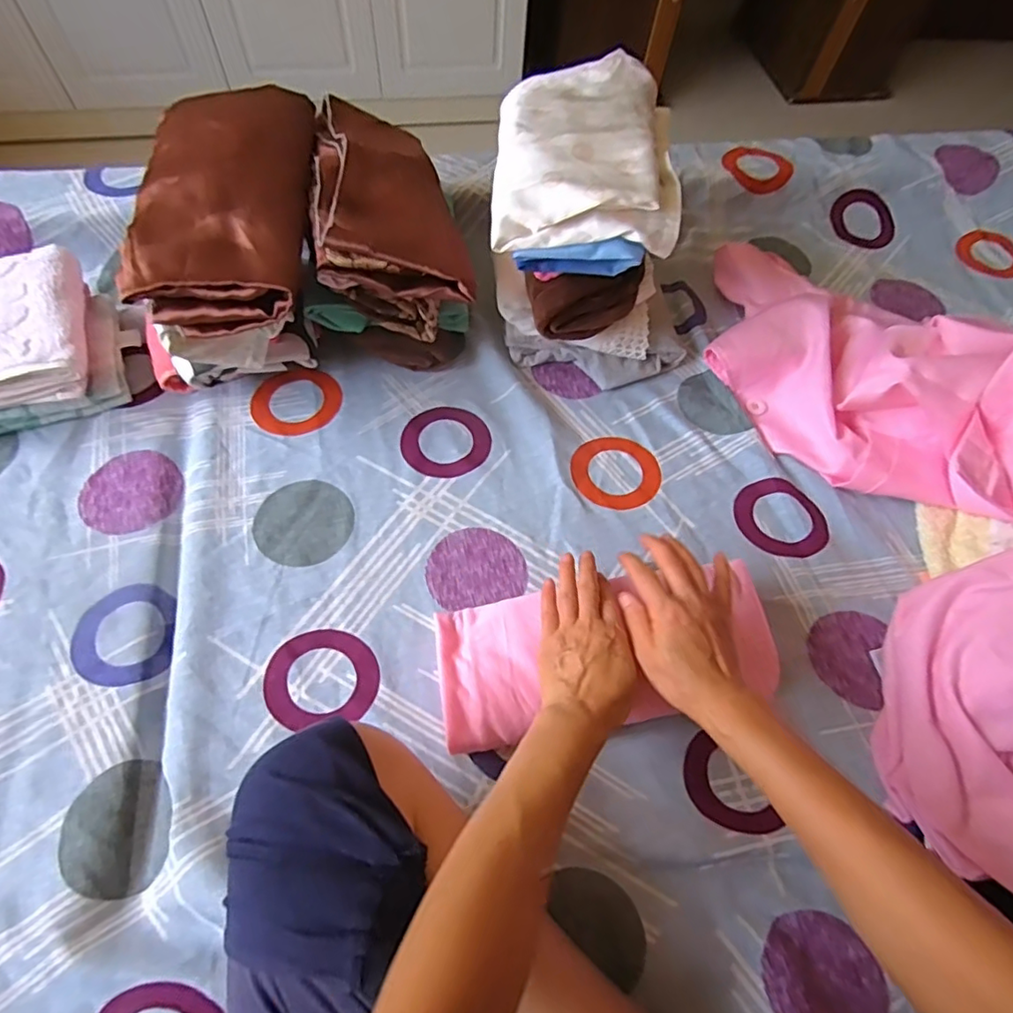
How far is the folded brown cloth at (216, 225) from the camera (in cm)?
54.2
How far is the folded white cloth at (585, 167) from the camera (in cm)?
55.8
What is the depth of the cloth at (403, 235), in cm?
60.6
